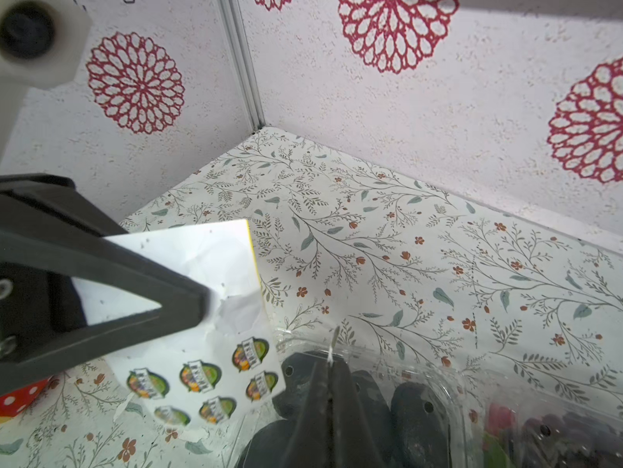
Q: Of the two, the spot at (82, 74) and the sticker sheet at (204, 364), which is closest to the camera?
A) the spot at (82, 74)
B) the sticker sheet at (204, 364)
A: B
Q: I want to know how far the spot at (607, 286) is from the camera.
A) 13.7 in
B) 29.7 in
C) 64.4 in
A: A
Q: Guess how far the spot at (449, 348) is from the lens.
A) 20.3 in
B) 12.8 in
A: B
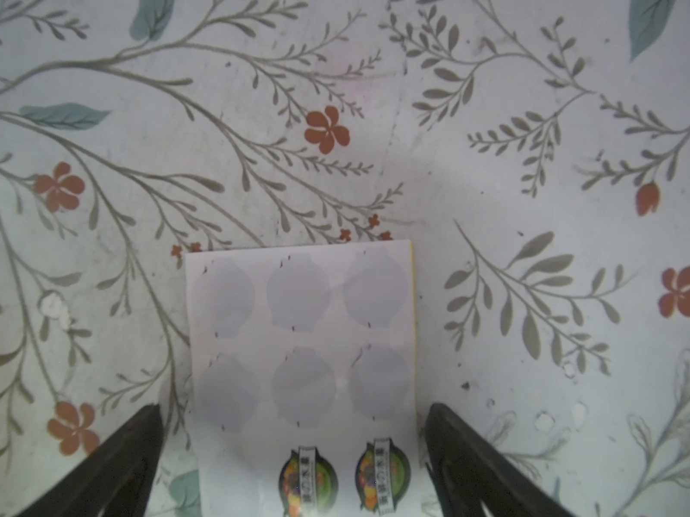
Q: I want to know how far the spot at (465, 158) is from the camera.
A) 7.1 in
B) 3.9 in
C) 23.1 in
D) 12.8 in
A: B
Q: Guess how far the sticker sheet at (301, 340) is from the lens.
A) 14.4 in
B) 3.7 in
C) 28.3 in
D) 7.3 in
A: B
